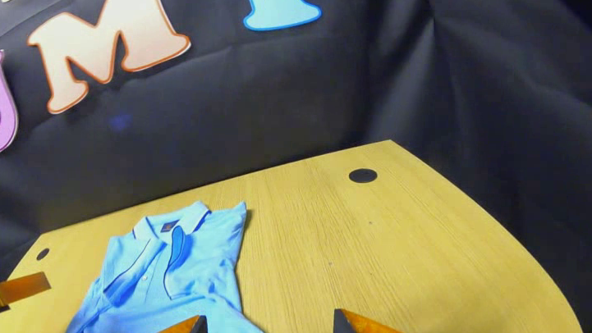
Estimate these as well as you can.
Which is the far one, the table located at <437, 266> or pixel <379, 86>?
Of the pair the table located at <437, 266> and pixel <379, 86>, the one farther out is pixel <379, 86>.

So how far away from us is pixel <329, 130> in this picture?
In camera coordinates, pixel <329, 130> has a depth of 61.3 centimeters.

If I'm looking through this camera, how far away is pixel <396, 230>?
As far as I can tell, pixel <396, 230> is 33.4 centimeters from the camera.

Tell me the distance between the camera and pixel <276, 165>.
Measured from the camera, pixel <276, 165> is 61.1 centimeters away.

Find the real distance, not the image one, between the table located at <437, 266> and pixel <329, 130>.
A string stretched from the table located at <437, 266> to pixel <329, 130> would measure 42.8 centimeters.

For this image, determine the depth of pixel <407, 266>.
The camera sees pixel <407, 266> at a depth of 27.1 centimeters.

